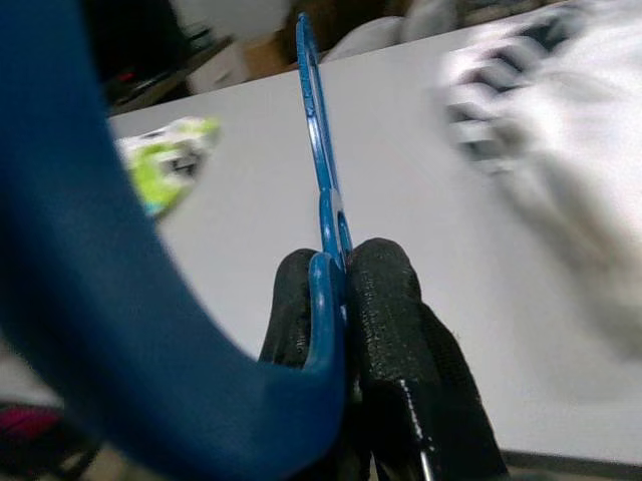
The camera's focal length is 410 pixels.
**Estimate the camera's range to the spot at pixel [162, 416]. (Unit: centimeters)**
About 4.6 cm from the camera.

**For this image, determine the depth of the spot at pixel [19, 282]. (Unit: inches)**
Somewhere near 1.6 in.

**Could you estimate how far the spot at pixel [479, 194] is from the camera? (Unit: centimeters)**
The spot at pixel [479, 194] sits about 31.4 cm away.

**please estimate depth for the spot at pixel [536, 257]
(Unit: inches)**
I'd say 10.0 in.

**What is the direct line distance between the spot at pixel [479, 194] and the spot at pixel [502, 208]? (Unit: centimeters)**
Straight line: 2.4 cm.

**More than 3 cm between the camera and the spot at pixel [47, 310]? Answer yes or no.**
Yes

